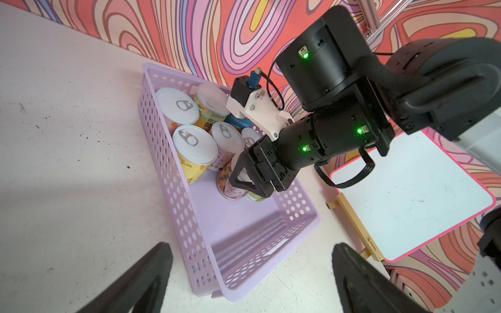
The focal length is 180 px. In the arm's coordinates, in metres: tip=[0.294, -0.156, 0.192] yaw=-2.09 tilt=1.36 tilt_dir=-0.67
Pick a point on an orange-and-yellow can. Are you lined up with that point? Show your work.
Orange-and-yellow can: at (230, 190)
Spot straight below the gripper: (154, 308)
Offset right in the picture ≈ 0.060 m
Offset up in the picture ≈ 0.154 m
Picture right, in the arm's axes = (cos(yaw), sin(yaw)) = (cos(-2.09), sin(-2.09)) = (-0.496, -0.868)
Picture up, in the arm's axes = (-sin(yaw), cos(yaw)) = (0.868, -0.496)
Move = offset right * picture right + offset up * picture up = 0.060 * (-0.496, -0.868) + 0.154 * (0.868, -0.496) = (0.104, -0.128) m
Goal = tip + move = (0.294, -0.156) + (0.104, -0.128) = (0.398, -0.284) m
Distance to move = sqrt(0.104^2 + (-0.128)^2) = 0.165 m
Lined up (within 0.02 m)? 0.165 >= 0.02, so no
